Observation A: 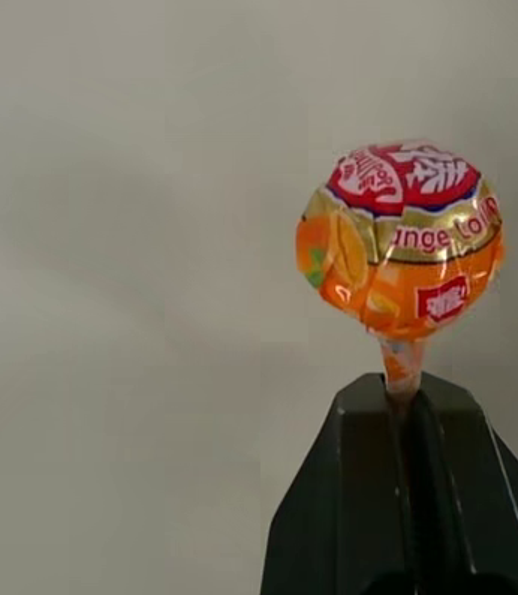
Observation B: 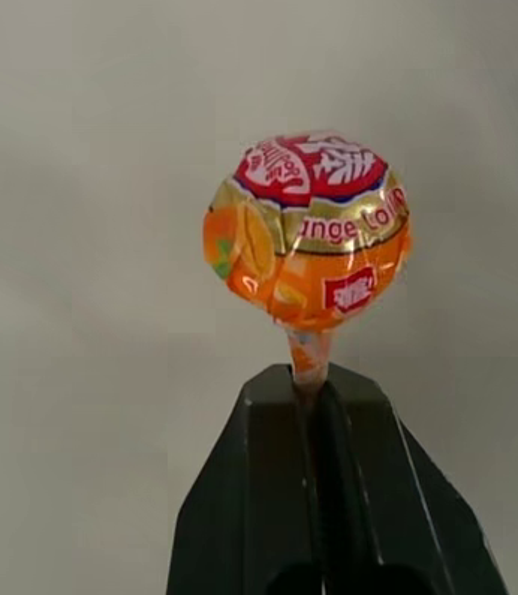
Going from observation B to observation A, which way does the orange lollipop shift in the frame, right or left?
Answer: right
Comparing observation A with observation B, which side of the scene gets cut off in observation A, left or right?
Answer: right
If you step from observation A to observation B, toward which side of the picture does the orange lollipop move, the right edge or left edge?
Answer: left edge
